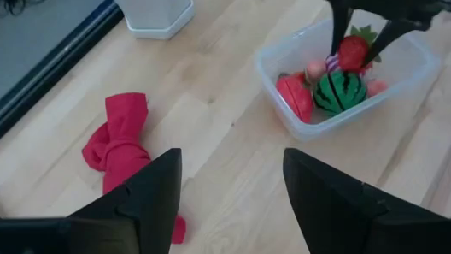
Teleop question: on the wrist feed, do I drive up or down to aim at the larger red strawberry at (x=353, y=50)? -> up
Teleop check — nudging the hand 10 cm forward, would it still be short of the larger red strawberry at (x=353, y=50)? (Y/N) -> Y
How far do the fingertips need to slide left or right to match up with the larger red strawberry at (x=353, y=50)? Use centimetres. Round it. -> 15 to the right
